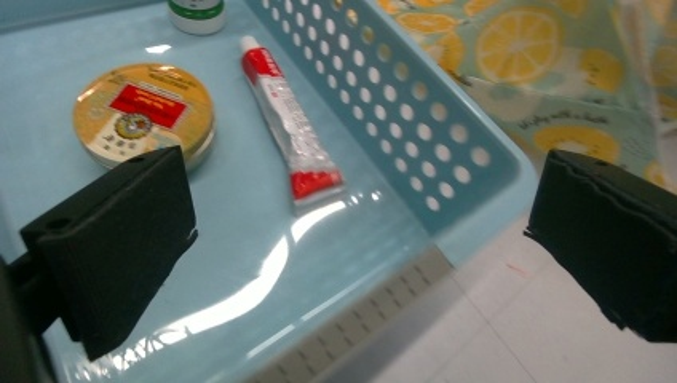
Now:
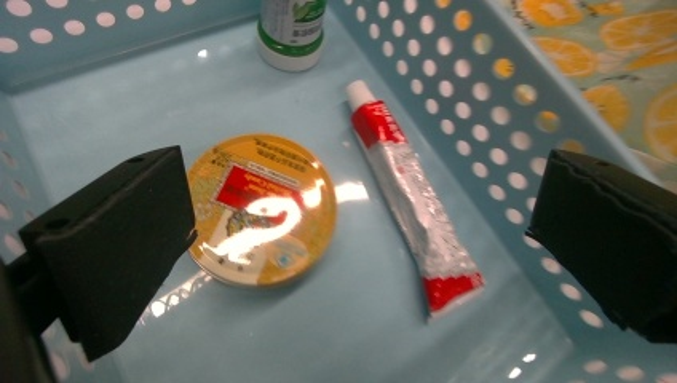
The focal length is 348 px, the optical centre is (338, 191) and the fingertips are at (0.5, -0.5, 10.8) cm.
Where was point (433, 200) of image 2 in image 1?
[300, 116]
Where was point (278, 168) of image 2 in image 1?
[165, 86]
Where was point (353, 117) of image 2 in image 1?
[242, 61]
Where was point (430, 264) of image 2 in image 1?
[293, 161]
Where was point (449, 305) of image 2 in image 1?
[311, 195]
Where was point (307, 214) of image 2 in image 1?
[185, 118]
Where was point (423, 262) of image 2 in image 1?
[289, 161]
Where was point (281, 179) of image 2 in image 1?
[167, 94]
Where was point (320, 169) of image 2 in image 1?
[201, 89]
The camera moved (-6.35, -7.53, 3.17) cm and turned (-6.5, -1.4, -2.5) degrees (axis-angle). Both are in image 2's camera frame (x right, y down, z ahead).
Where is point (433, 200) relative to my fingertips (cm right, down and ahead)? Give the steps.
Match in image 1: (300, 116)
Lens distortion: small
Without the rotation = (300, 116) rotated by (6.5, 1.4, 2.5) degrees = (312, 72)
Parallax in y = 72 - 200 = -128 px
Pixels from centre = 72 - 191 = -119 px
Depth = (focal length · move down - pixels from centre · move ahead) / parallax = (348 · (-7.53) - (-119) · 3.17) / (-128) = (-2620.44 - (-377.23)) / (-128) = -2243.21 / (-128) = 17.5 cm
Right of the camera = (x - centre x) · depth / focal length = (433 - 338) · 17.5 / 348 = 4.8 cm
Down from the camera = (y - centre y) · depth / focal length = (200 - 191) · 17.5 / 348 = 0.5 cm
Offset = (right, down, depth) - fingertips = (4.8, 0.5, 17.5) - (0.5, -0.5, 10.8) = (4.3, 1.0, 6.7) cm
Would closing now pinch that exact spot? no
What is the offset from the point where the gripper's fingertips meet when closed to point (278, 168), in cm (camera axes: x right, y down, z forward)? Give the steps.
Match in image 1: (165, 86)
Lens distortion: small
Without the rotation = (165, 86) rotated by (6.5, 1.4, 2.5) degrees = (174, 35)
Parallax in y = 35 - 168 = -133 px
Pixels from centre = 35 - 191 = -156 px
Depth = (focal length · move down - pixels from centre · move ahead) / parallax = (348 · (-7.53) - (-156) · 3.17) / (-133) = (-2620.44 - (-494.52)) / (-133) = -2125.92 / (-133) = 16.0 cm
Right of the camera = (x - centre x) · depth / focal length = (278 - 338) · 16.0 / 348 = -2.8 cm
Down from the camera = (y - centre y) · depth / focal length = (168 - 191) · 16.0 / 348 = -1.1 cm
Offset = (right, down, depth) - fingertips = (-2.8, -1.1, 16.0) - (0.5, -0.5, 10.8) = (-3.3, -0.6, 5.2) cm
Would closing now pinch that exact spot? no
